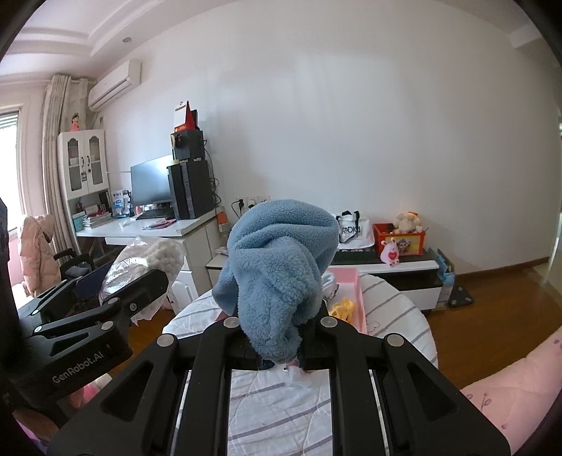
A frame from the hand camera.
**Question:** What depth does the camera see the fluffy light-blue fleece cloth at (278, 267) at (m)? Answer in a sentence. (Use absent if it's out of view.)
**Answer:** That's 0.07 m.

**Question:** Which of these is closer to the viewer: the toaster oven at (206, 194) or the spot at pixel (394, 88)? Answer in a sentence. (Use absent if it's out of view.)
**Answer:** absent

